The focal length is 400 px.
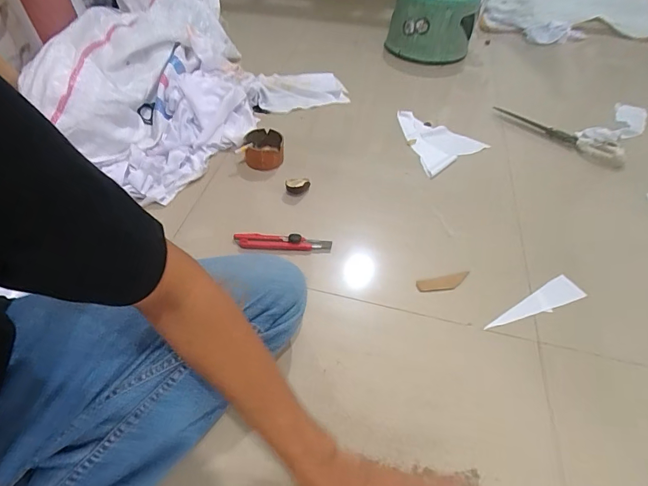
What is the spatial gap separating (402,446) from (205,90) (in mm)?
805

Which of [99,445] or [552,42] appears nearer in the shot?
[99,445]

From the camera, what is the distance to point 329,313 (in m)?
0.630

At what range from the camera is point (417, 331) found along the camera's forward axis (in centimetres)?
61.9

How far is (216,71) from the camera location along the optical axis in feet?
3.244

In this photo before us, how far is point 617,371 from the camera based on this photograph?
0.620 m

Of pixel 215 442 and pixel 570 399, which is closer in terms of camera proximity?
pixel 215 442

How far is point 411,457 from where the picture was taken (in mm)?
495

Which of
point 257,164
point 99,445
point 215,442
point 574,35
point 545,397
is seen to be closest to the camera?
point 99,445

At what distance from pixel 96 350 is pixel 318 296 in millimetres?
334

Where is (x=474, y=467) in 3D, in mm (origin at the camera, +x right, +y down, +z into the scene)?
(175, 267, 499)

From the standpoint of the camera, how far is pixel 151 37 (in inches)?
37.87

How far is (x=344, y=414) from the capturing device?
0.526 meters

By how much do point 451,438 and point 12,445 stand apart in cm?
47.6

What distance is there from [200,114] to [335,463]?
757 mm

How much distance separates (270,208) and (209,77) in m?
0.429

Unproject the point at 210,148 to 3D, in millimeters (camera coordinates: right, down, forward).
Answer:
(-254, -209, 865)

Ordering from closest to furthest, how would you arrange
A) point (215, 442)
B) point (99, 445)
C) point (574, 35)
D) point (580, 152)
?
point (99, 445)
point (215, 442)
point (580, 152)
point (574, 35)

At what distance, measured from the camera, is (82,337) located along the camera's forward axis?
40.3 centimetres

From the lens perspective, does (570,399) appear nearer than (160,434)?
No

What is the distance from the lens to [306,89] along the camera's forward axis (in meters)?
1.105

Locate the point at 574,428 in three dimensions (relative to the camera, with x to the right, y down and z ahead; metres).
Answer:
(0.325, 0.243, 0.567)

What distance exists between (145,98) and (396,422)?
81.4 cm
